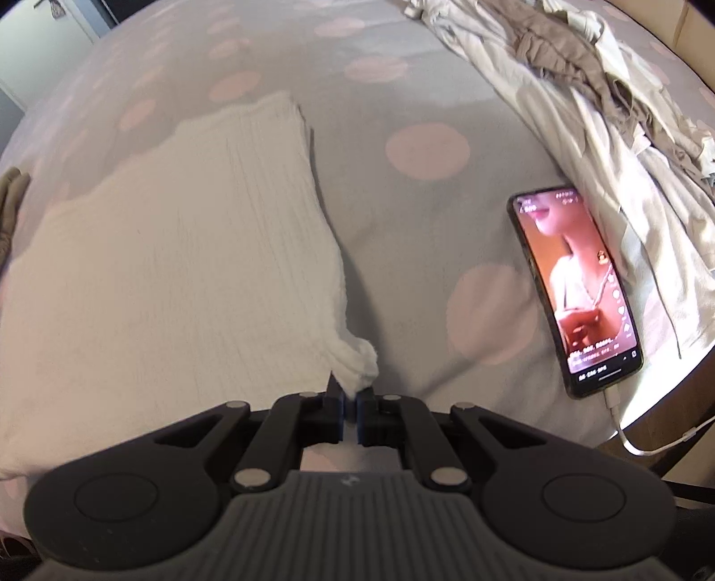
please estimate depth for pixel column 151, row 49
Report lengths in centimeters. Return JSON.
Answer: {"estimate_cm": 53.8}
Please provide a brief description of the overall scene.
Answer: A black two-fingered gripper is holding the edge of a white piece of fabric above a grey surface patterned with pale pink dots. To the right lies a phone with its screen on and a white cable attached, beside a crumpled pile of white and taupe fabric.
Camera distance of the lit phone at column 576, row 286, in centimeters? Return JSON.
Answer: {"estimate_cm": 20.3}
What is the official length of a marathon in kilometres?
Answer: The official length of a marathon is 42.195 kilometres.
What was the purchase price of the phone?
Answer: The purchase price of the phone cannot be determined from the photograph.
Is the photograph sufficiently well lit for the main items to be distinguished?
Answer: Yes, the scene is lit well enough for the main items to be clearly distinguished.
